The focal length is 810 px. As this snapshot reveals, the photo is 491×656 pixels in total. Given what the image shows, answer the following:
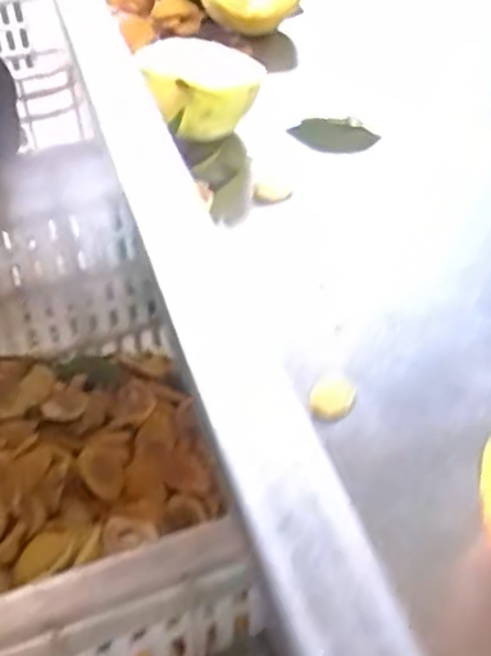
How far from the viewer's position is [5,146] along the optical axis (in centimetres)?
57.4

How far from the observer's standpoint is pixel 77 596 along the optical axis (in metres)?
0.346

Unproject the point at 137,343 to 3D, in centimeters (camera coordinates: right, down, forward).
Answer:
(-9.6, 1.2, 72.5)

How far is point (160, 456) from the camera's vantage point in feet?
1.927

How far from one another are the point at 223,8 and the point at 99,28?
0.098m

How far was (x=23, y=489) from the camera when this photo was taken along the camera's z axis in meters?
0.515

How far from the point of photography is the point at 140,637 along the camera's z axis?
41.8 cm

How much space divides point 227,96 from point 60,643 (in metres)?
0.248

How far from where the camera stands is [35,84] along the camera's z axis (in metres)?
0.686

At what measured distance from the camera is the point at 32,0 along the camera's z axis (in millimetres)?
903

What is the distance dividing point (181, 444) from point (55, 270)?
0.560 ft

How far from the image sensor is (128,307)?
0.699 metres

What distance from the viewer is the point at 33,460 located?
0.526 metres

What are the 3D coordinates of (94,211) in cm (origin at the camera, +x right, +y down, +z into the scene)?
(-11.7, -9.0, 61.8)

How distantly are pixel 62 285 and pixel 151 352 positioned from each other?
11.8 cm

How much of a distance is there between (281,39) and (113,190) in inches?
8.51

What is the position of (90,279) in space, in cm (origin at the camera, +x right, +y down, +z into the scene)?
(-12.7, -4.0, 65.8)

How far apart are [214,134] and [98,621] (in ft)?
0.718
